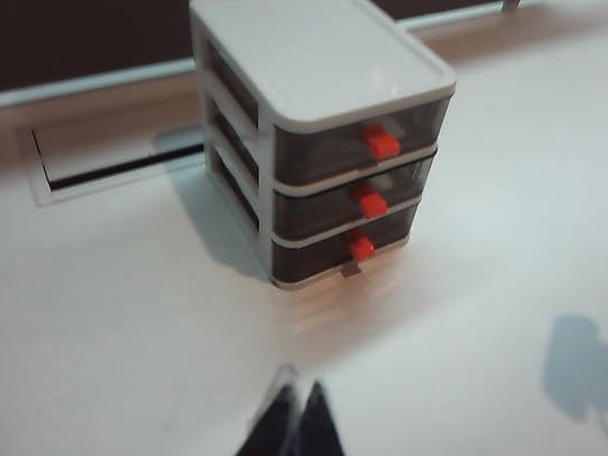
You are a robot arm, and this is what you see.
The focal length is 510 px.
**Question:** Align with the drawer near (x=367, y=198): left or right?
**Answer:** Right, judging by the image.

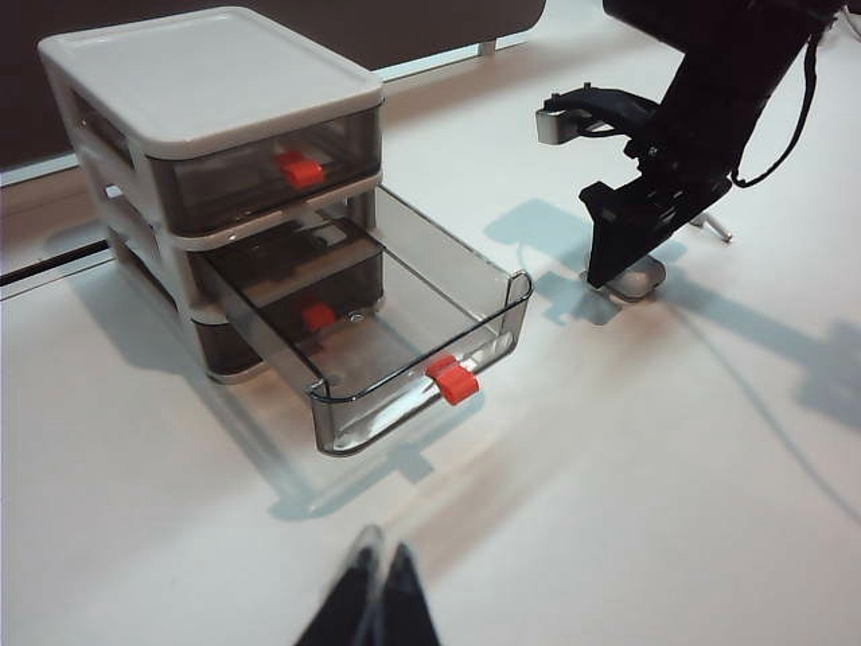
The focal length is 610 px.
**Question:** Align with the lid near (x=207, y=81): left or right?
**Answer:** Left, judging by the image.

